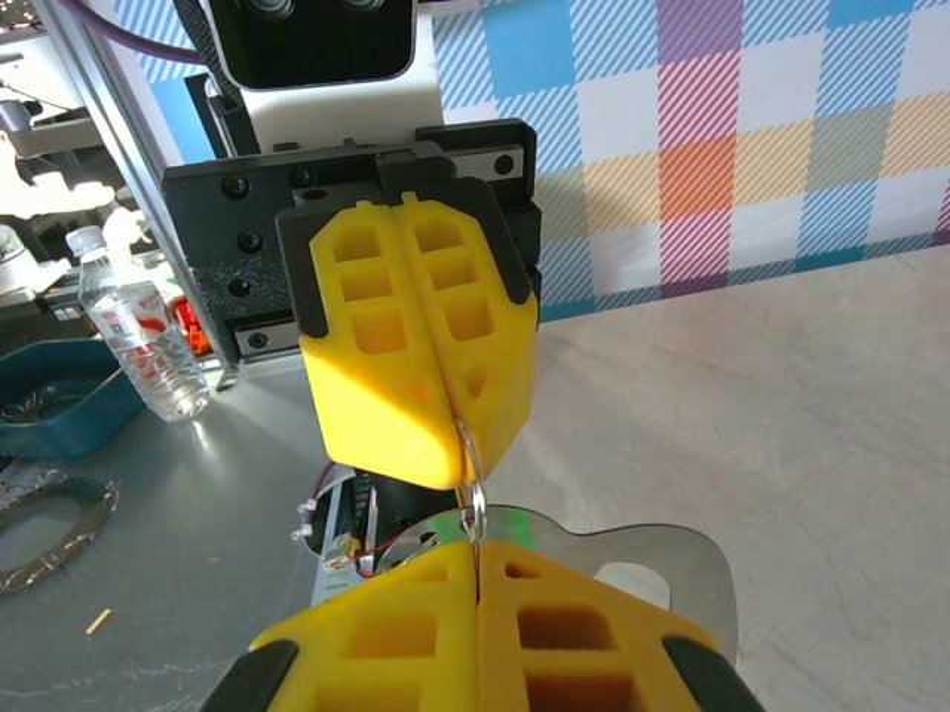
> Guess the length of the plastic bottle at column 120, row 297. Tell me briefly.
That's around 23.2 centimeters.
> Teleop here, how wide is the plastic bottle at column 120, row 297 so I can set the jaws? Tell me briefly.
7.1 centimeters
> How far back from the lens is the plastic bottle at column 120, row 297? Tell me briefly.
About 60.0 centimeters from the camera.
